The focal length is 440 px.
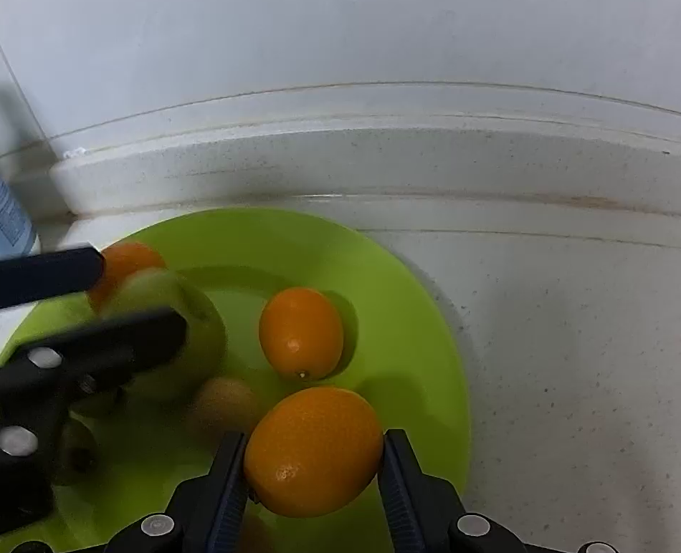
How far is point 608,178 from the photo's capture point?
0.707ft

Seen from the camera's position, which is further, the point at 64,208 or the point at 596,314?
the point at 64,208

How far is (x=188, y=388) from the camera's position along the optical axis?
155mm

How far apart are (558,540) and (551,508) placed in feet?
0.041

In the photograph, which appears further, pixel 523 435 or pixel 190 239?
pixel 190 239

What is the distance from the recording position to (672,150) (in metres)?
0.193

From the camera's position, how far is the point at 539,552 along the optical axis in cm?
6.6

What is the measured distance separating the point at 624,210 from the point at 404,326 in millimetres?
170

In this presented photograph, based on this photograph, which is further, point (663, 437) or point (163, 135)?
point (163, 135)

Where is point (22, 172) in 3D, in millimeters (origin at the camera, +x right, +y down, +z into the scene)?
(-239, -87, 267)

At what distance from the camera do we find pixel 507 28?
7.13 inches

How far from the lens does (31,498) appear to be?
0.191ft

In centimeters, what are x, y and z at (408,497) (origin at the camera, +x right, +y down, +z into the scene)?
(1.5, 4.6, 8.4)

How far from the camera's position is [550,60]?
0.189 metres

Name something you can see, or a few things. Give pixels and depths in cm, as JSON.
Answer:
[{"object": "round lime-green plastic plate", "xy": [421, 333], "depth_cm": 16.1}, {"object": "small oval orange fruit", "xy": [314, 450], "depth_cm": 9.6}]

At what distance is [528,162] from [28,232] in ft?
1.023

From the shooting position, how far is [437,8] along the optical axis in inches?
7.11

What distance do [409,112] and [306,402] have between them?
17.1 centimetres
